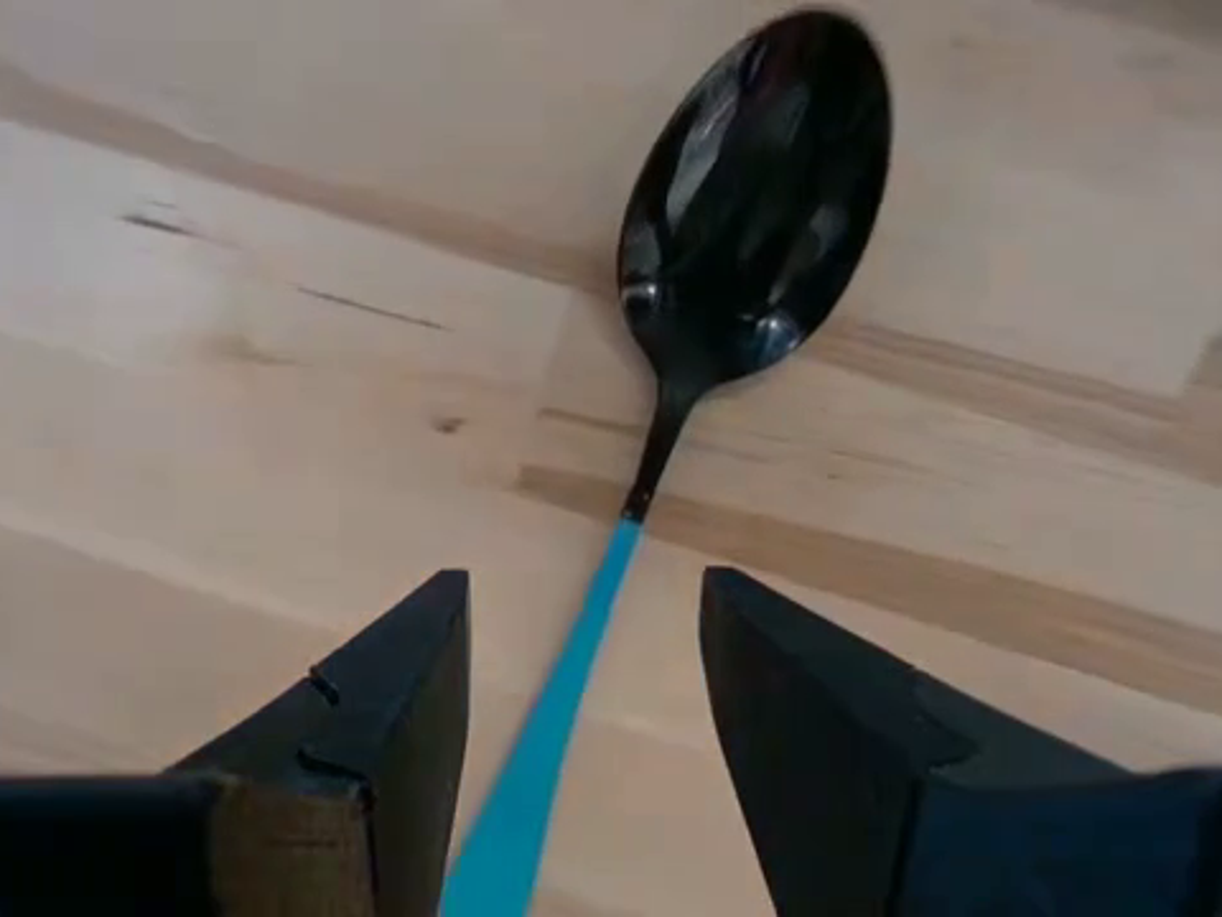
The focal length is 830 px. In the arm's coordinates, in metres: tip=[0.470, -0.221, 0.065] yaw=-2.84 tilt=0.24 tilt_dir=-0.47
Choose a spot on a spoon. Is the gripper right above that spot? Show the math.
Spoon: at (665, 447)
Going straight down, the gripper lands at: (620, 488)
Offset right in the image ≈ 0.008 m
Offset up in the image ≈ 0.010 m
Image right, in the arm's axes = (cos(yaw), sin(yaw)) = (cos(-2.84), sin(-2.84)) = (-0.955, -0.297)
Image up, in the arm's axes = (-sin(yaw), cos(yaw)) = (0.297, -0.955)
Move = offset right · image right + offset up · image up = 0.008 · (-0.955, -0.297) + 0.010 · (0.297, -0.955) = (-0.005, -0.012) m
Target = tip + move = (0.470, -0.221) + (-0.005, -0.012) = (0.465, -0.233) m
Length of the move = √((-0.005)² + (-0.012)²) = 0.013 m
Lined up (within 0.02 m)? 0.013 < 0.02, so yes
